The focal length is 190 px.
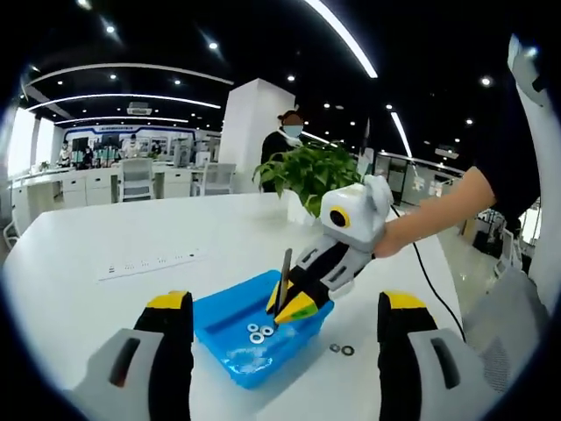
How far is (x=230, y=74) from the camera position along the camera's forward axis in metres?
2.888

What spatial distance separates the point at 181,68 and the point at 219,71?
0.789 m

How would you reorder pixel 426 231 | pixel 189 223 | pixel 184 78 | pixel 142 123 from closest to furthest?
pixel 426 231 → pixel 189 223 → pixel 184 78 → pixel 142 123

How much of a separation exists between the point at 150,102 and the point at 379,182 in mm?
6202

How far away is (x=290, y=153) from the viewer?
2.409 ft

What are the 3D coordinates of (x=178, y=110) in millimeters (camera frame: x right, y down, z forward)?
(-3354, -3198, 4518)

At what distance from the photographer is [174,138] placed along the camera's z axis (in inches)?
192.08

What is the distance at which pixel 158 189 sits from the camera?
2.178 metres

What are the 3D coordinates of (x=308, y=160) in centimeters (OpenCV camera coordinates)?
(8.8, -18.0, 64.4)

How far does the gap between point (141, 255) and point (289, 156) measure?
2.039 feet

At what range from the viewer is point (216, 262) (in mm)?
379

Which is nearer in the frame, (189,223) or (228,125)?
(189,223)

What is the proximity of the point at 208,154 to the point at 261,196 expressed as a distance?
265.1cm

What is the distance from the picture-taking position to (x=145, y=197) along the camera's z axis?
1.877m

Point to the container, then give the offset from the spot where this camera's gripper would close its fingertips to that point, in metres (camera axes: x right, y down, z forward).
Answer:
(230,317), offset (-0.083, 0.097, 0.115)

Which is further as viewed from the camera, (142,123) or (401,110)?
(142,123)

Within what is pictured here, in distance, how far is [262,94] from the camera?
9.703ft

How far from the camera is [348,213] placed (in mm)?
191
